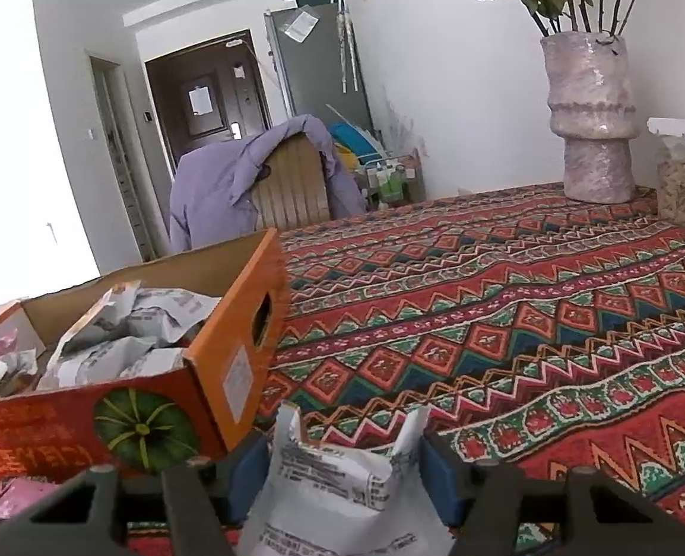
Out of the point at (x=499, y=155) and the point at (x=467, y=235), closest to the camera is the point at (x=467, y=235).
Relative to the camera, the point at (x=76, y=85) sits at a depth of 257 cm.
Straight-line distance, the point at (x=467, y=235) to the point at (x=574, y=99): 25 cm.
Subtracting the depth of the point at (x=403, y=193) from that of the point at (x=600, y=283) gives -164 cm.
